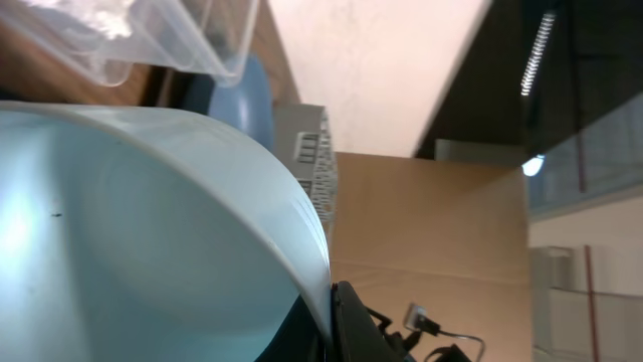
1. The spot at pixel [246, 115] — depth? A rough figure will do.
47 cm.
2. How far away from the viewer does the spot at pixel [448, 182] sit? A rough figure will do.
119 cm.
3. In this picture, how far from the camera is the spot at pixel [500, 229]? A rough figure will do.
113 cm.
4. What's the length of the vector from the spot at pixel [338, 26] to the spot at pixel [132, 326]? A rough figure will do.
60 cm.
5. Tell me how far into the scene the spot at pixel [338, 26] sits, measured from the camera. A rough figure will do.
61 cm.
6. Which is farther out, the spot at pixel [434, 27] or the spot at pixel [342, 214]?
The spot at pixel [342, 214].
